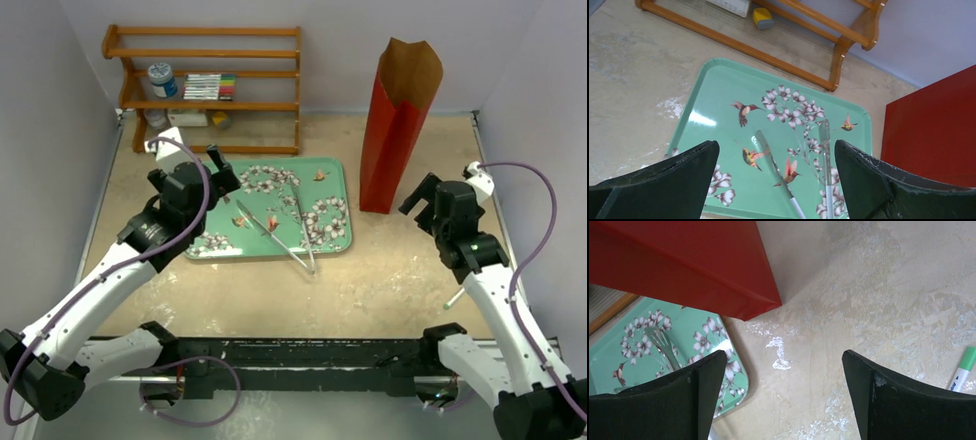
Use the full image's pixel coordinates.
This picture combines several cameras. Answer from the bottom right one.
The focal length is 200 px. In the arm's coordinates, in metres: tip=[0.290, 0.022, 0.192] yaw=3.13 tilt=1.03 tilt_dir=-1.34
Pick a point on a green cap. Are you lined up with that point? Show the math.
Green cap: at (965, 366)
Going straight down, the gripper lands at: (828, 351)
Offset right in the picture ~ 0.174 m
Offset up in the picture ~ -0.021 m
Picture right, in the arm's axes = (cos(yaw), sin(yaw)) = (cos(3.13), sin(3.13)) = (-1.000, 0.012)
Picture up, in the arm's axes = (-sin(yaw), cos(yaw)) = (-0.012, -1.000)
Move = offset right * picture right + offset up * picture up = 0.174 * (-1.000, 0.012) + (-0.021) * (-0.012, -1.000) = (-0.174, 0.023) m
Target = tip + move = (0.290, 0.022) + (-0.174, 0.023) = (0.116, 0.045) m
Length of the move = sqrt((-0.174)**2 + 0.023**2) = 0.176 m
Lined up (within 0.02 m)? 0.176 >= 0.02, so no
